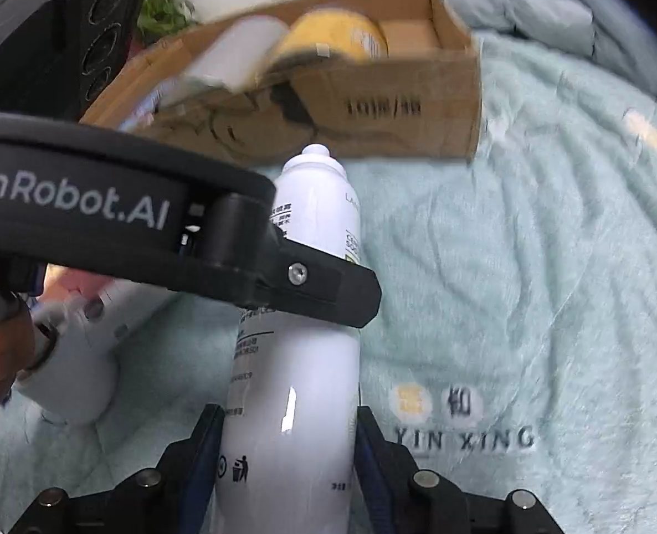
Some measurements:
range to the box @ <394, 100>: 7.8 in
more remote of pixel <519, 274> and pixel <403, 248>: pixel <403, 248>
pixel <512, 150> depth value: 8.2 in
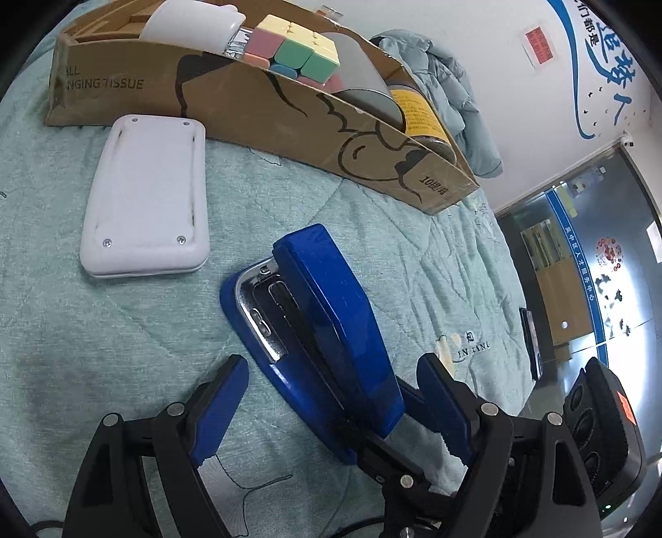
range to pixel <359, 359>: 4.3 in
more remote of the white case @ <147, 195> and pixel <337, 103>: pixel <337, 103>
pixel <123, 227> depth value: 3.3 in
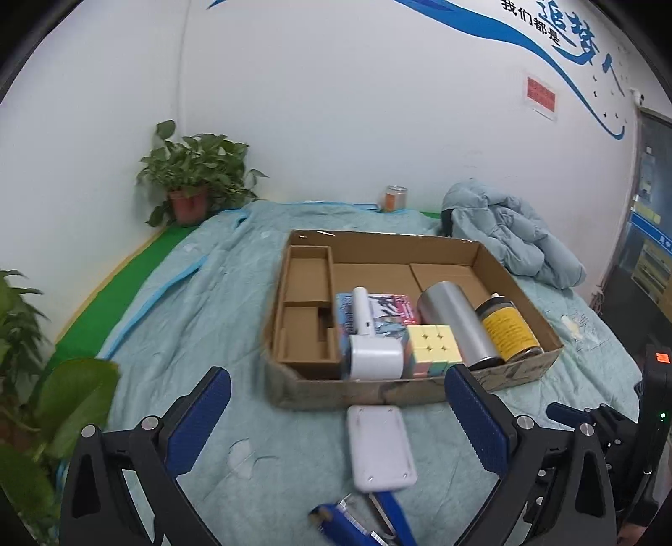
range to the flat picture pack @ <388, 309>: 16.0 in
more remote of the flat white case @ <379, 444> and pixel <459, 390>: the flat white case @ <379, 444>
pixel <251, 116> depth value: 30.9 in
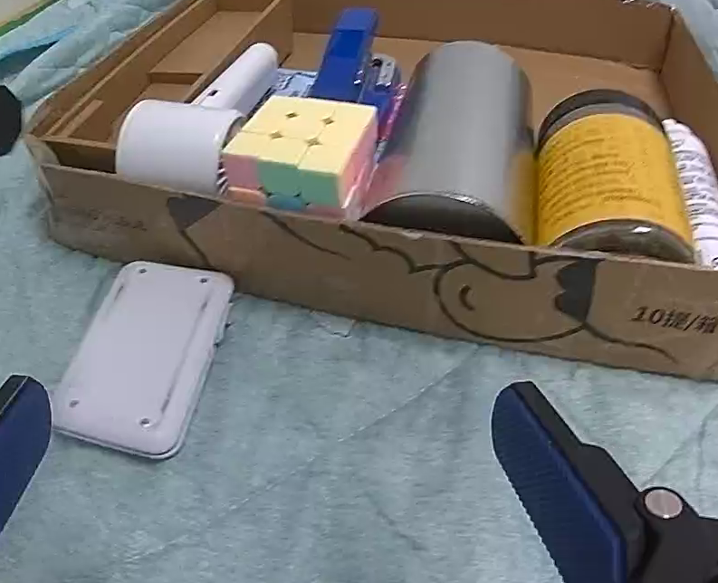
range to the box @ <445, 291>: 10.1 in
more remote of pixel <318, 30> and pixel <335, 490>: pixel <318, 30>
pixel <361, 560> depth value: 8.1 in
